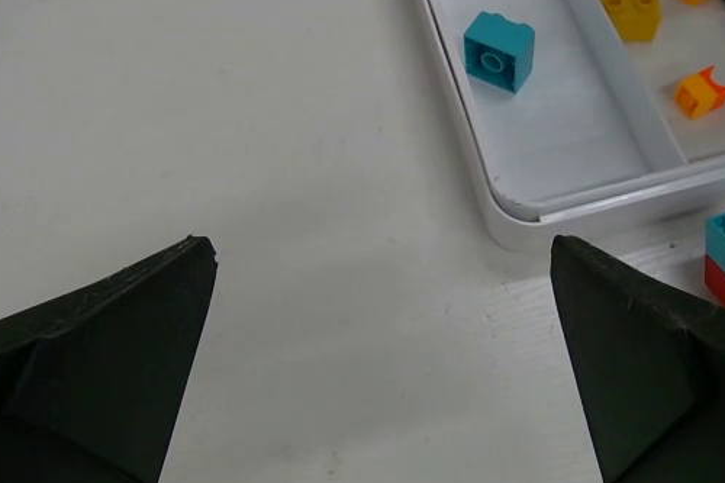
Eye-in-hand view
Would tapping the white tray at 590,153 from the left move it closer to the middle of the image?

no

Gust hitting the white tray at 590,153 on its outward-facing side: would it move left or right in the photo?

left

